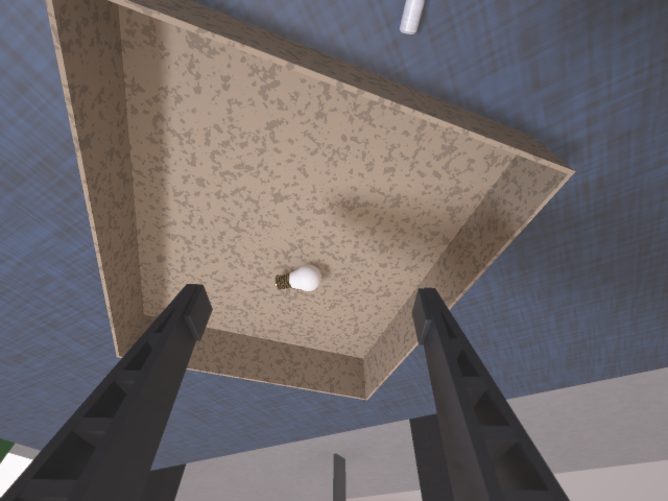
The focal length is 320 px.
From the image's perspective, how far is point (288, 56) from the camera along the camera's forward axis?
0.126 meters

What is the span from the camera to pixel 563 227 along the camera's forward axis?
0.736ft

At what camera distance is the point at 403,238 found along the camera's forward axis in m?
0.229

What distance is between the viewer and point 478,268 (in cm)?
19.3

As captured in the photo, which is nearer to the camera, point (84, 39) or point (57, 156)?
point (84, 39)

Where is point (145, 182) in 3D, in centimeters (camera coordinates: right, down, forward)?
(-12.0, -4.4, 20.2)

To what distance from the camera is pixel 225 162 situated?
0.193 meters

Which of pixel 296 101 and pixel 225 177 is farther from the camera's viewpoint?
pixel 225 177

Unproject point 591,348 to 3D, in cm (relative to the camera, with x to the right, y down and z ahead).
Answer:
(26.1, 9.9, 32.1)

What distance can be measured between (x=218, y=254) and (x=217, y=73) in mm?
126

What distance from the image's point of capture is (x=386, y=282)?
10.19 inches

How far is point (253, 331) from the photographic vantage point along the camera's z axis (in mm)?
305

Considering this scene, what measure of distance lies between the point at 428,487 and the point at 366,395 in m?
2.127

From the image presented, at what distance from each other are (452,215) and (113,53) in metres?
0.208

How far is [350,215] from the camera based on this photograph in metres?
0.217

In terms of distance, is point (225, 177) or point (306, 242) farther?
point (306, 242)

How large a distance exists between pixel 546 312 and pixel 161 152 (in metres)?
0.331

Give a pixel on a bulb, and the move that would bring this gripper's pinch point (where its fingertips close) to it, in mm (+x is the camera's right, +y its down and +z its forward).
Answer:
[300, 279], offset (-16, 2, 106)

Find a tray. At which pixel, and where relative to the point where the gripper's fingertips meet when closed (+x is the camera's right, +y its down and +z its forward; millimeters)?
(280, 190), offset (-26, -58, 77)
